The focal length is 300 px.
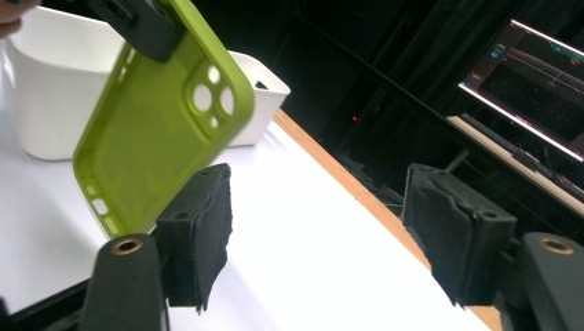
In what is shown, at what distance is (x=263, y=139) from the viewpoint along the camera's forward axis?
0.465 meters

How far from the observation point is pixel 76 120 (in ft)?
0.778

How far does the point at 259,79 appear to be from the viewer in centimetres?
44.6

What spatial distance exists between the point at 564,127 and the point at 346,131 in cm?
96.5

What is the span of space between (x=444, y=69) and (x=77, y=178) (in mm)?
2060

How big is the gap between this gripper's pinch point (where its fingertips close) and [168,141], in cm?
9.4

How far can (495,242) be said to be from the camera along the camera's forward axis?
67 millimetres

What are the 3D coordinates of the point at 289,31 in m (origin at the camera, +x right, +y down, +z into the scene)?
(-0.003, -0.726, 1.600)

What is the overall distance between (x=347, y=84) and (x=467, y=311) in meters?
1.304

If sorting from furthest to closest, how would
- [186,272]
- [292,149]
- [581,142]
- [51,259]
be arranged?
[581,142] → [292,149] → [51,259] → [186,272]

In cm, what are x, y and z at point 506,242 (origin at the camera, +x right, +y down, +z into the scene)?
(4.9, 1.7, 6.7)

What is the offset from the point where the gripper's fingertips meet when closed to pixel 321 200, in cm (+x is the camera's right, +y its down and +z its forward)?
(3.4, 3.9, 29.9)

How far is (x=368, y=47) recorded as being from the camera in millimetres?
1537

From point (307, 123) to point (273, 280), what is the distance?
1485 mm

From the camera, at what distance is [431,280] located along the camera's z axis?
391 mm

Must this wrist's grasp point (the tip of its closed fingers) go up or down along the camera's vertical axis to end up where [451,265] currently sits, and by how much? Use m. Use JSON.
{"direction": "down", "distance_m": 0.018}

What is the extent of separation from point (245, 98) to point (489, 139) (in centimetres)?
142.2

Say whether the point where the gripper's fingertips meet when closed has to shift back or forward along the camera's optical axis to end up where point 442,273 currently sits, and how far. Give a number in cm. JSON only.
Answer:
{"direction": "back", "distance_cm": 3.0}

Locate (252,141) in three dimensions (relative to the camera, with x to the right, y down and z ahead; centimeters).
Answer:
(-5.3, -3.5, 42.1)

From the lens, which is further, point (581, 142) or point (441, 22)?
point (441, 22)

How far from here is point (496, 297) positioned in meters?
0.070

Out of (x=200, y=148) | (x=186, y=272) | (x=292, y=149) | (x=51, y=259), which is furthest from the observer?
(x=292, y=149)

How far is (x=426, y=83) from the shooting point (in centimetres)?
191.5

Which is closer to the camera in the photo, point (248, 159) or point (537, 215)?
point (248, 159)

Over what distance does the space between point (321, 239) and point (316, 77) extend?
1391mm

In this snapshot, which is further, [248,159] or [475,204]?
[248,159]

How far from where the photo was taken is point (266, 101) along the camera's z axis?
372mm
